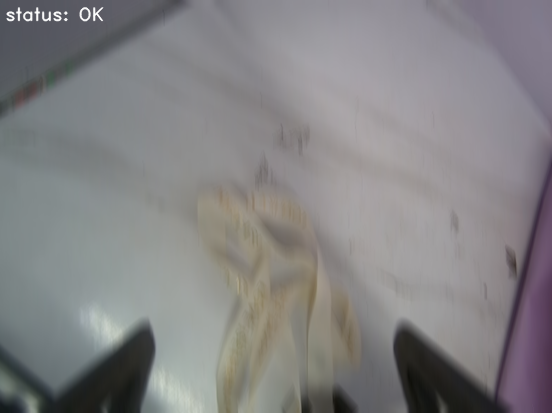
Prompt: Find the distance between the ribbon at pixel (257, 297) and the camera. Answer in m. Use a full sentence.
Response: Looking through the camera, the ribbon at pixel (257, 297) is about 0.230 m away.

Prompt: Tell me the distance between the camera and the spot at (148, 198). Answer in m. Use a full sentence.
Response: From where the picture was taken, the spot at (148, 198) is about 0.219 m away.

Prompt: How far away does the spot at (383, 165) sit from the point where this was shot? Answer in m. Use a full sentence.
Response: In camera coordinates, the spot at (383, 165) has a depth of 0.307 m.

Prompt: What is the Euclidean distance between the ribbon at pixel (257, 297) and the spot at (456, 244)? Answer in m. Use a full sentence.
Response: As the crow flies, the ribbon at pixel (257, 297) to the spot at (456, 244) is 0.283 m.

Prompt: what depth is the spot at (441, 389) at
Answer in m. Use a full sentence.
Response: The camera is separated from the spot at (441, 389) by 0.070 m.

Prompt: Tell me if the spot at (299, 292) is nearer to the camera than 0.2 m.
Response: Nope.

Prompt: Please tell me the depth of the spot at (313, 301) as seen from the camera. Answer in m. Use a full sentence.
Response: The spot at (313, 301) appears at a camera distance of 0.254 m.

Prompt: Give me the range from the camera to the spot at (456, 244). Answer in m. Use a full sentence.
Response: The range from the camera to the spot at (456, 244) is 0.327 m.

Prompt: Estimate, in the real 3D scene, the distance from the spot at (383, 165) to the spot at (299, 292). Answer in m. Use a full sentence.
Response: The spot at (299, 292) lies at a distance from the spot at (383, 165) of about 0.184 m.

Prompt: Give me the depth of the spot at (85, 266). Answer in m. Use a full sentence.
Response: Along the camera's viewing axis, the spot at (85, 266) is 0.198 m out.

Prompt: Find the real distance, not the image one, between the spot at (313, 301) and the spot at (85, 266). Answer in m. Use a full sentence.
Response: The distance of the spot at (313, 301) from the spot at (85, 266) is about 0.209 m.

